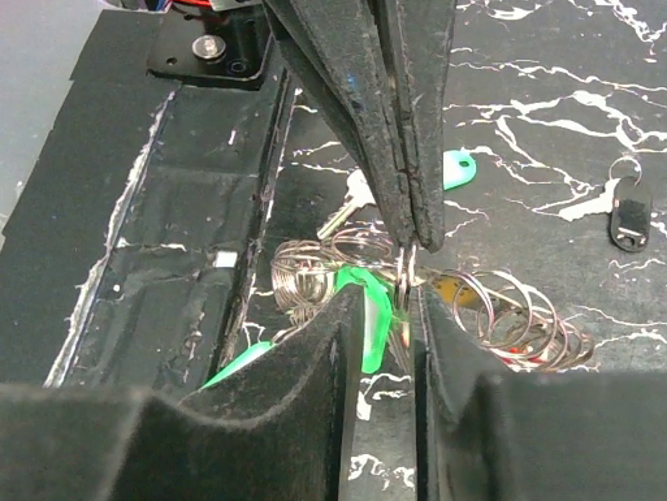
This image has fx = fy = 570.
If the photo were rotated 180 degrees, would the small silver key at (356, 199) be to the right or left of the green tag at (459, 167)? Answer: right
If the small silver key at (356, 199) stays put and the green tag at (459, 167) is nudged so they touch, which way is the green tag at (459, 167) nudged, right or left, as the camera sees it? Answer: left
